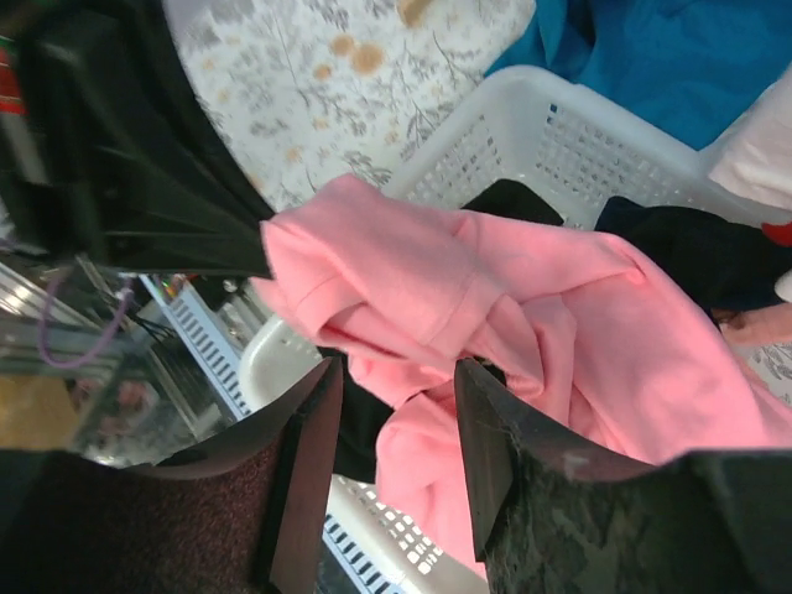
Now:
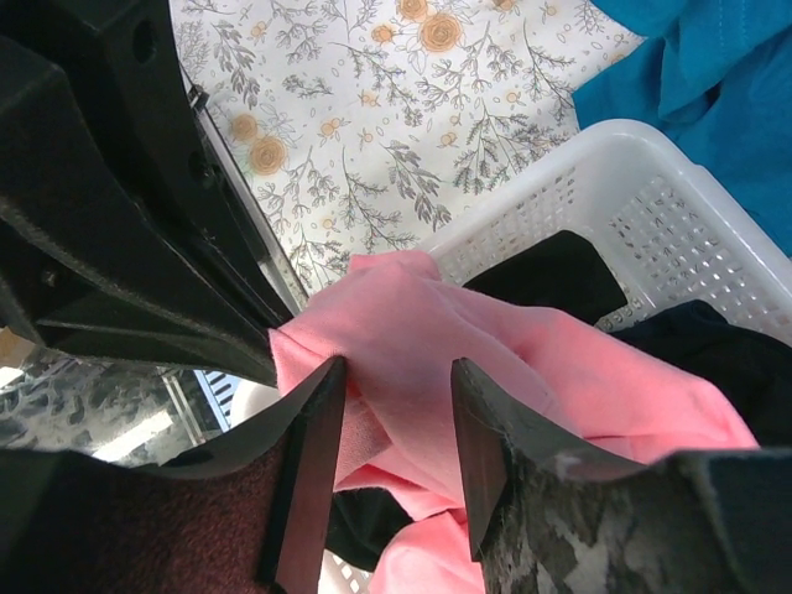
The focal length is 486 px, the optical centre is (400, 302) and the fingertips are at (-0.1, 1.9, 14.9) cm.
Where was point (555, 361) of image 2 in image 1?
[482, 245]
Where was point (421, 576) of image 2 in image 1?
[409, 452]
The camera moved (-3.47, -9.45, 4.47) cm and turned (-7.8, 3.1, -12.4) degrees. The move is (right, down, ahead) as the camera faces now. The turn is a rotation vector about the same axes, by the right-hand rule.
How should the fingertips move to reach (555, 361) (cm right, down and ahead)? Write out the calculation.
In image 1: (482, 245)
Lens distortion: small
Without the rotation = (482, 245) rotated by (7.8, -3.1, 12.4) degrees = (475, 194)
Disparity in y = 194 - 361 = -167 px
Pixels from centre = 194 - 302 = -108 px
Depth = (focal length * move down - pixels from centre * move ahead) / disparity = (486 * (-9.45) - (-108) * 4.47) / (-167) = (-4592.7 - (-482.76)) / (-167) = -4109.94 / (-167) = 24.6 cm
Right of the camera = (x - centre x) * depth / focal length = (555 - 400) * 24.6 / 486 = 7.8 cm
Down from the camera = (y - centre y) * depth / focal length = (361 - 302) * 24.6 / 486 = 3.0 cm
From the fingertips = (right, down, depth) - fingertips = (7.8, 3.0, 24.6) - (-0.1, 1.9, 14.9) = (7.9, 1.1, 9.7) cm
Between the fingers? no
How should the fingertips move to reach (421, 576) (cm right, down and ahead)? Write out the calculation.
In image 1: (409, 452)
Lens distortion: small
Without the rotation = (409, 452) rotated by (7.8, -3.1, 12.4) degrees = (359, 378)
Disparity in y = 378 - 576 = -198 px
Pixels from centre = 378 - 302 = 76 px
Depth = (focal length * move down - pixels from centre * move ahead) / disparity = (486 * (-9.45) - 76 * 4.47) / (-198) = (-4592.7 - 339.72) / (-198) = -4932.42 / (-198) = 24.9 cm
Right of the camera: about 1.1 cm
Down from the camera: about 14.2 cm
From the fingertips = (right, down, depth) - fingertips = (1.1, 14.2, 24.9) - (-0.1, 1.9, 14.9) = (1.2, 12.3, 10.0) cm
Between the fingers? no
